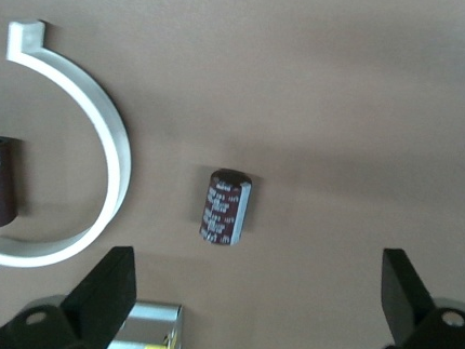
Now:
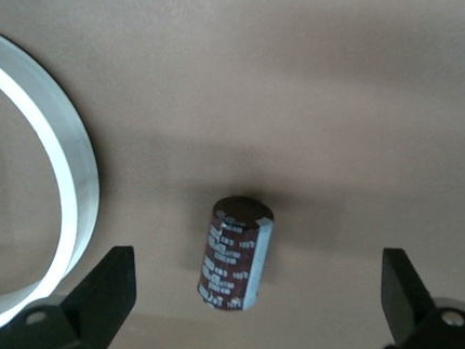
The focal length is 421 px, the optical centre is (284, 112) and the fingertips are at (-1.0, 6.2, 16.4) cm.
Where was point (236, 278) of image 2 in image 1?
[226, 221]
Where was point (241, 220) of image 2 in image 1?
[230, 183]
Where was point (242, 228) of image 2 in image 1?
[230, 188]
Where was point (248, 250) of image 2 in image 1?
[234, 202]
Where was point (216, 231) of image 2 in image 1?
[213, 190]
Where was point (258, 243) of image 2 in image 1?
[241, 199]
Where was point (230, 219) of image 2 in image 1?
[222, 182]
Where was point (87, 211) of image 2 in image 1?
[122, 180]
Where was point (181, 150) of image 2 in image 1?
[193, 134]
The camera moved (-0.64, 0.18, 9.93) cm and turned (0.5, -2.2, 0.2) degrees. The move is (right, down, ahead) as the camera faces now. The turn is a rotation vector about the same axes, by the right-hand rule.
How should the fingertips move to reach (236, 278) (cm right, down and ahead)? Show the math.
Same point in image 1: (226, 221)
Lens distortion: small
Corrected for the turn = (226, 221) rotated by (-0.5, 2.2, -0.2) degrees = (243, 225)
Parallax in y = 225 - 278 = -53 px
Pixels from centre = 225 - 112 = 113 px
Depth = (focal length × move down - pixels from centre × move ahead) / parallax = (421 × 0.18 - 113 × 9.93) / (-53) = (75.78 - 1122.09) / (-53) = -1046.31 / (-53) = 19.7 cm
Right of the camera = (x - centre x) × depth / focal length = (236 - 284) × 19.7 / 421 = -2.2 cm
Down from the camera = (y - centre y) × depth / focal length = (278 - 112) × 19.7 / 421 = 7.8 cm
Offset = (right, down, depth) - fingertips = (-2.2, 7.8, 19.7) - (-1.0, 6.2, 16.4) = (-1.2, 1.6, 3.3) cm
If I closed now, would that point be between the fingertips? no
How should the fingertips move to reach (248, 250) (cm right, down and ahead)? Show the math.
Same point in image 1: (234, 202)
Lens distortion: small
Corrected for the turn = (234, 202) rotated by (-0.5, 2.2, -0.2) degrees = (251, 206)
Parallax in y = 206 - 250 = -44 px
Pixels from centre = 206 - 112 = 94 px
Depth = (focal length × move down - pixels from centre × move ahead) / parallax = (421 × 0.18 - 94 × 9.93) / (-44) = (75.78 - 933.42) / (-44) = -857.64 / (-44) = 19.5 cm
Right of the camera = (x - centre x) × depth / focal length = (248 - 284) × 19.5 / 421 = -1.7 cm
Down from the camera = (y - centre y) × depth / focal length = (250 - 112) × 19.5 / 421 = 6.4 cm
Offset = (right, down, depth) - fingertips = (-1.7, 6.4, 19.5) - (-1.0, 6.2, 16.4) = (-0.7, 0.2, 3.1) cm
If I closed now, would that point be between the fingertips? no
